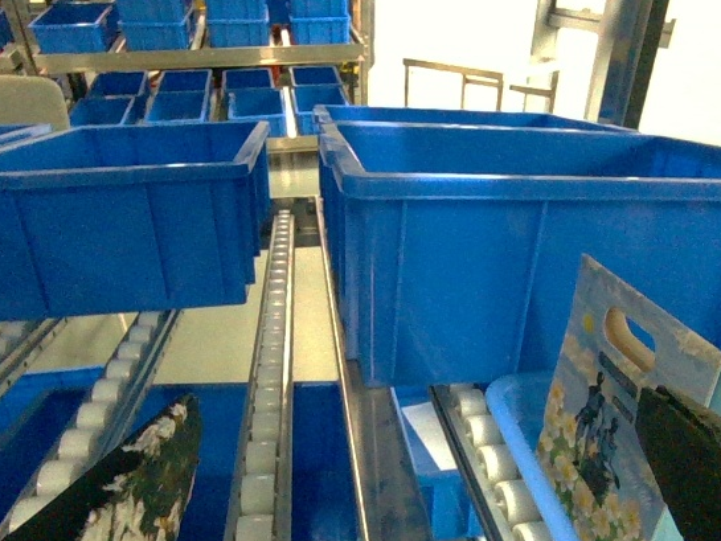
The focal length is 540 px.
Which is farther away in this picture, pixel (x=598, y=515) or the conveyor @ (x=266, y=397)?

the conveyor @ (x=266, y=397)

What's the camera depth reading for pixel (x=159, y=480)?

8.2 cm

